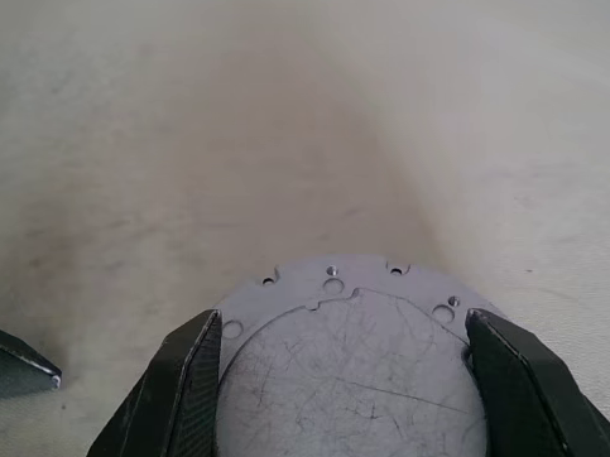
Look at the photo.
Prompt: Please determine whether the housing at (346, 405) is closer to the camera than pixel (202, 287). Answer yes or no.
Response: Yes

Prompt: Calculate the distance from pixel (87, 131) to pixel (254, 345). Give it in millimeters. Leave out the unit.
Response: 146

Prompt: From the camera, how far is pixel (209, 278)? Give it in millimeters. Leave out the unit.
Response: 149

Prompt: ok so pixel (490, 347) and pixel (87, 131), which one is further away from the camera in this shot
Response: pixel (87, 131)

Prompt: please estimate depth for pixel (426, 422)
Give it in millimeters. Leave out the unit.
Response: 87

